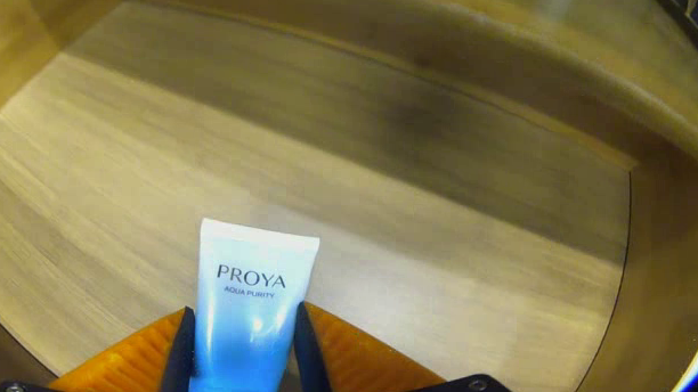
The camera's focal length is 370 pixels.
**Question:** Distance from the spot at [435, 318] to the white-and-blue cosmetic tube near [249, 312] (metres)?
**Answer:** 0.095

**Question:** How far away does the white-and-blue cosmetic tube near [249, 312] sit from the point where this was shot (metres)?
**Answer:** 0.129

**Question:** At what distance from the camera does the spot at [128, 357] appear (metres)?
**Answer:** 0.092

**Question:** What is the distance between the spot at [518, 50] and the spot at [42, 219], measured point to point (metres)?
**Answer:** 0.246

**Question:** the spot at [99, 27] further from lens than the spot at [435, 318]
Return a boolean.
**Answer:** True

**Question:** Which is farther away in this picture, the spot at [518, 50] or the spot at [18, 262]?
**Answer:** spot at [18, 262]

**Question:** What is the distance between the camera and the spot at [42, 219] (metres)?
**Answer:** 0.156

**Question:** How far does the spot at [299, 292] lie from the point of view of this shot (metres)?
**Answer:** 0.138

